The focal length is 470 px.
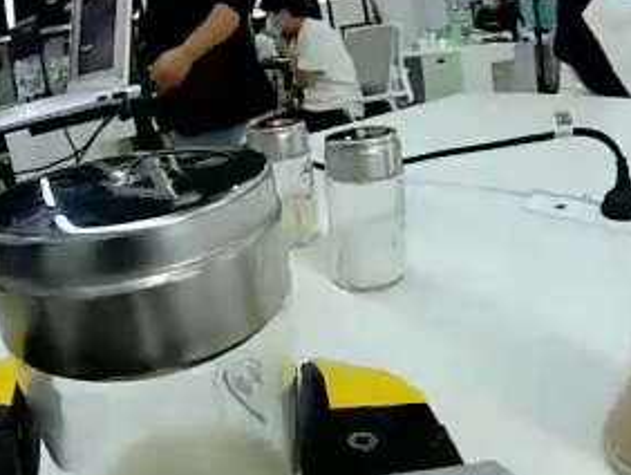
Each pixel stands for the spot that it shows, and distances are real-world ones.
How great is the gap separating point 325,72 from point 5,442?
2.296 m

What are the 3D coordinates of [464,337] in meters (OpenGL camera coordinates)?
(0.077, -0.051, -0.226)

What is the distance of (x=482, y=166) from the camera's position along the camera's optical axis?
0.486 m

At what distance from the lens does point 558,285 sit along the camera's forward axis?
252 mm

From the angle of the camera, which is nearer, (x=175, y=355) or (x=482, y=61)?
(x=175, y=355)

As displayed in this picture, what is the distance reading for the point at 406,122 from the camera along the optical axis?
78.0 centimetres

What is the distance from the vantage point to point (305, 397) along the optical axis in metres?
0.096

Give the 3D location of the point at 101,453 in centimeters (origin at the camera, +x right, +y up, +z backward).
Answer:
(-3.3, -3.9, -7.0)

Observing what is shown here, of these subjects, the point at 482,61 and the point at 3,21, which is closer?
the point at 482,61

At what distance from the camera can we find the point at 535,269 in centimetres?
27.3

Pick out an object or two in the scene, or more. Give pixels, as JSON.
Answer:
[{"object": "glass seasoning bottle", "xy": [153, 355]}]

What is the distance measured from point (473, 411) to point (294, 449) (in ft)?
0.364

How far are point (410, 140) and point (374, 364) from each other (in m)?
0.480

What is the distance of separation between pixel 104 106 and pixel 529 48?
12.312ft

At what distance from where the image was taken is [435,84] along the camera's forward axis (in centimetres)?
320.2

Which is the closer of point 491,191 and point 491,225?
point 491,225

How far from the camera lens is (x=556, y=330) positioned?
0.216 metres

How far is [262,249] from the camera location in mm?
73
